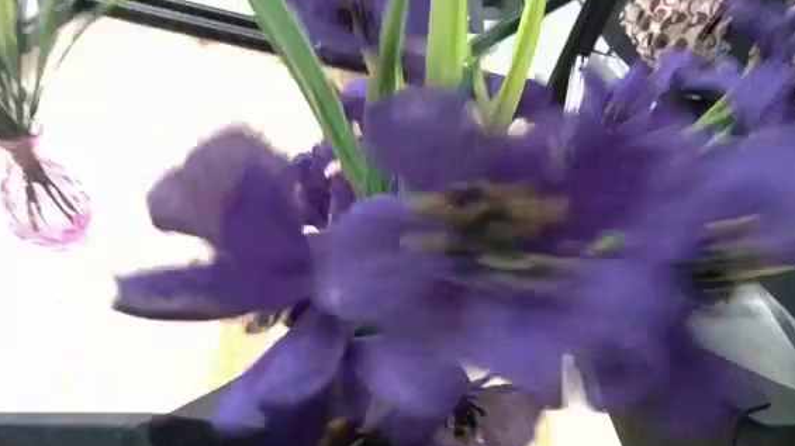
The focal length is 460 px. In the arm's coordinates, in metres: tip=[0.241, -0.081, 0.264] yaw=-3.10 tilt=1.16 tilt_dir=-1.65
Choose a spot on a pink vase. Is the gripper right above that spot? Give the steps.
Pink vase: pixel (45, 200)
Spot straight below the gripper: below the picture
Offset right in the picture: about -0.287 m
Offset up in the picture: about 0.219 m
Picture right, in the arm's axes = (cos(yaw), sin(yaw)) = (cos(-3.10), sin(-3.10)) = (-0.999, -0.042)
Picture up, in the arm's axes = (-sin(yaw), cos(yaw)) = (0.042, -0.999)
Move = offset right * picture right + offset up * picture up = -0.287 * (-0.999, -0.042) + 0.219 * (0.042, -0.999) = (0.296, -0.207) m
Target = tip + move = (0.241, -0.081) + (0.296, -0.207) = (0.537, -0.288) m
Distance to move = sqrt(0.296^2 + (-0.207)^2) = 0.361 m
Lined up (within 0.02 m)? 0.361 >= 0.02, so no
